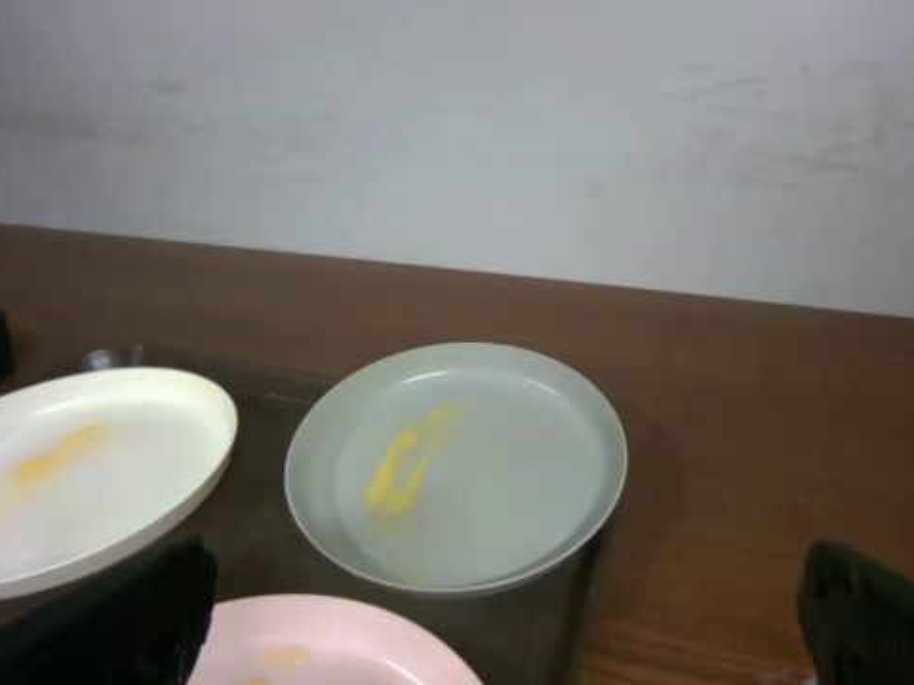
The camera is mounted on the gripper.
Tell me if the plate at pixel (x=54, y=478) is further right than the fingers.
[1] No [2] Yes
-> 1
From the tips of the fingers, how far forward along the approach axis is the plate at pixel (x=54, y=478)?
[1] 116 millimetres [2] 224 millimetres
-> 2
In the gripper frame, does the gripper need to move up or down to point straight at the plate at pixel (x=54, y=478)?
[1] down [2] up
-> 1
